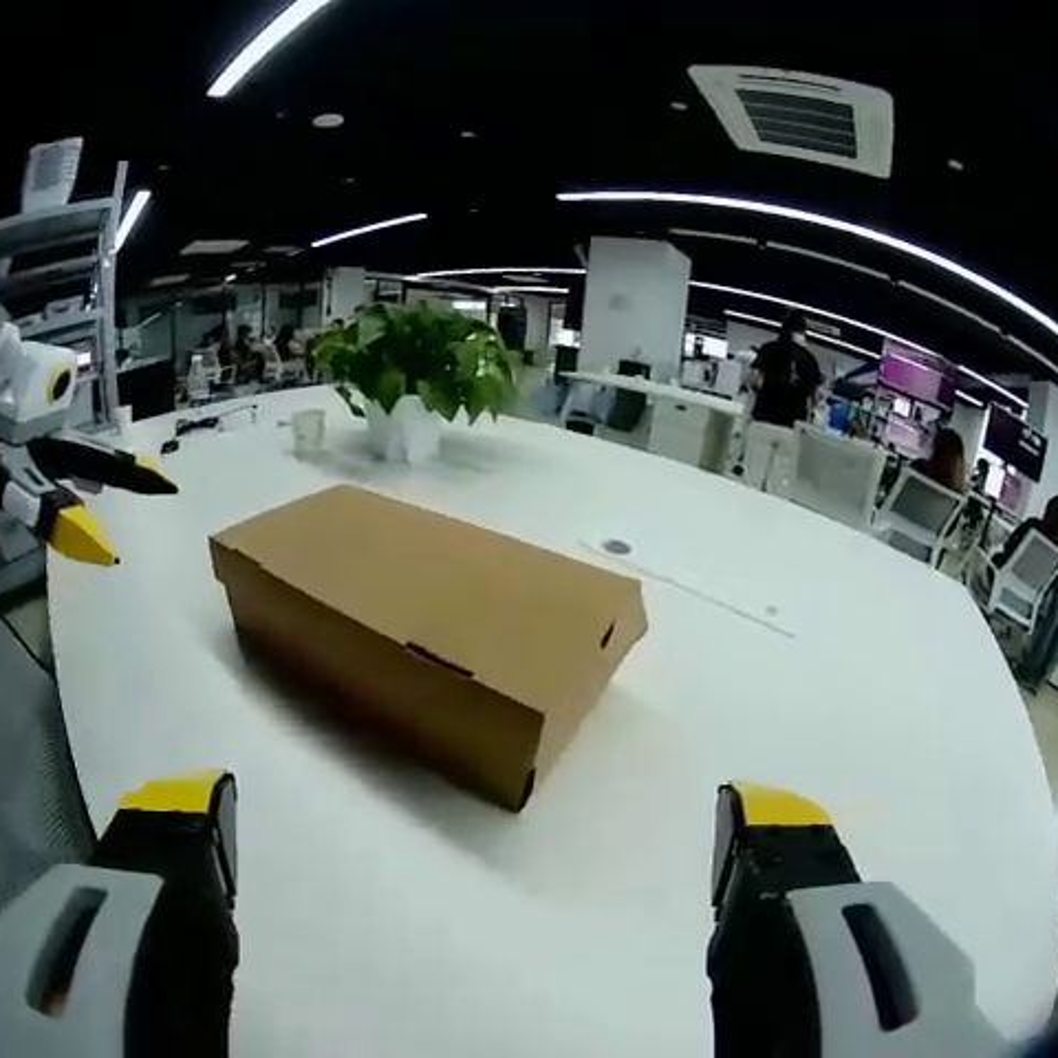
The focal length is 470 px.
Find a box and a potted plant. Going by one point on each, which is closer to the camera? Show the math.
Box: pixel (466, 640), depth ≈ 24.1 cm
Potted plant: pixel (422, 362), depth ≈ 71.1 cm
Comparison: 24.1 < 71.1
Answer: box
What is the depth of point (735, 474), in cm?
274.0
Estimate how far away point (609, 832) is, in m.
0.23
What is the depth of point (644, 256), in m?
4.45
